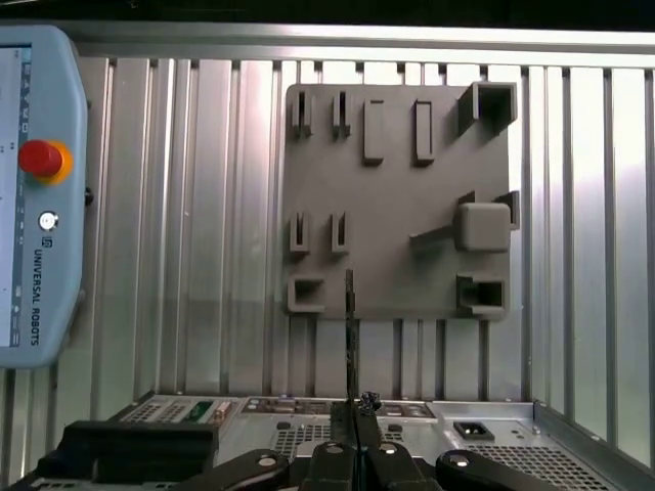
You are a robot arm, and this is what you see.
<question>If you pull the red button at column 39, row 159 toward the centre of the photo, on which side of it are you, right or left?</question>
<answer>right</answer>
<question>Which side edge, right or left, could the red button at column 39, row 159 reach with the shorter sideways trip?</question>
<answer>left</answer>
